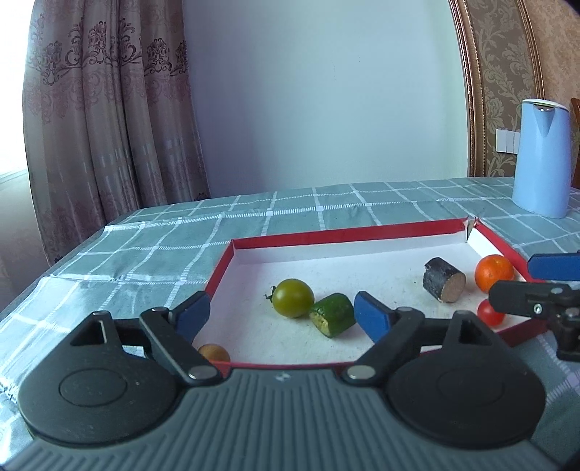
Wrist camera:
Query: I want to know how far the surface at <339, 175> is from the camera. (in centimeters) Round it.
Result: around 115 centimeters
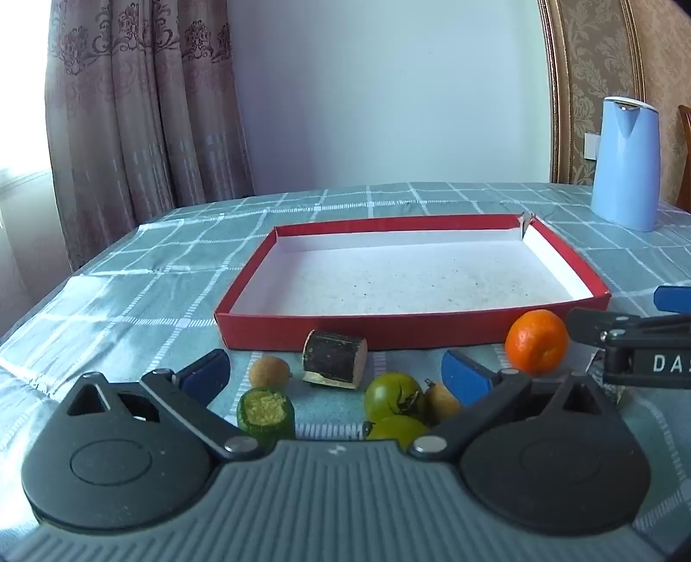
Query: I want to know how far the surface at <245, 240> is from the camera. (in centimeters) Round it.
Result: around 46 centimeters
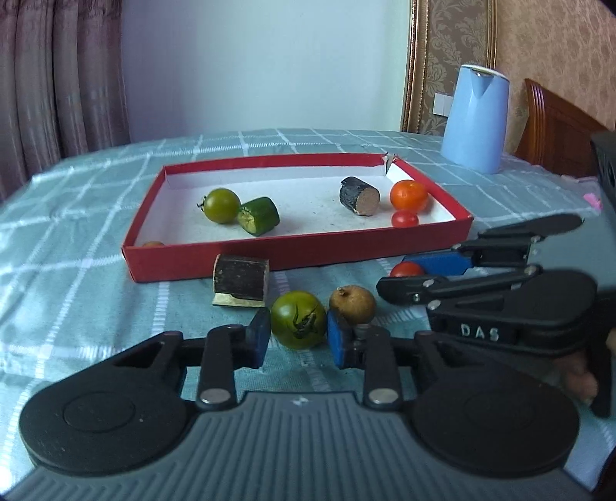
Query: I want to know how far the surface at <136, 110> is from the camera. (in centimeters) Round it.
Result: around 107 centimeters
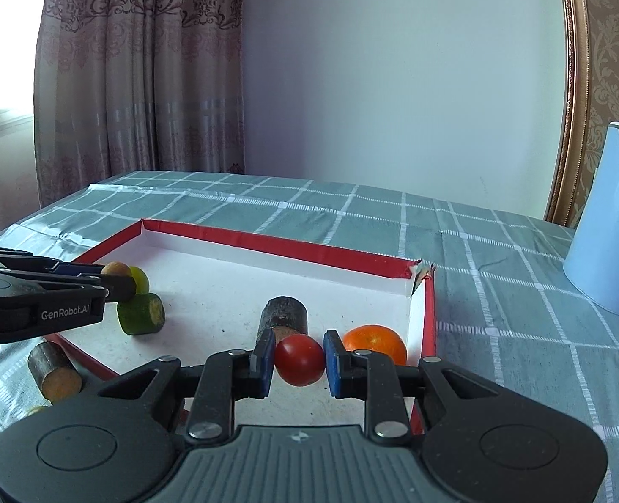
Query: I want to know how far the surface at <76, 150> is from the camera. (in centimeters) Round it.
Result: around 78 centimeters
